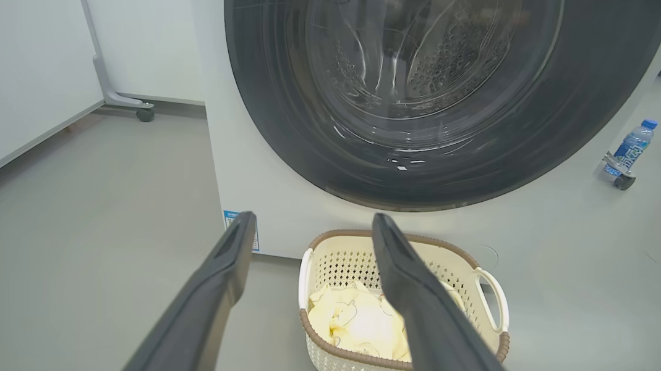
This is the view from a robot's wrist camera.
How far does the bottle near <635, 143> lie from the point of view of this shot in m?
1.044
Estimate depth: the caster near <621, 180>. Report lengths in m.
1.023
Guess how far the spot at <234, 333> is from the lens. Report lengths in m.
0.515
How far away does the spot at <364, 142> sit from the point where this was shot in m?
0.452
The spot at <595, 281> is less than 0.33 meters from camera, true? Return a boolean.
False
The spot at <8, 291> or the spot at <189, 116>, which one's closer?
spot at <8, 291>
Depth reading at the spot at <582, 162> in m?
0.449
How far does the spot at <582, 162> sit from the caster near <621, 180> in m?
0.826
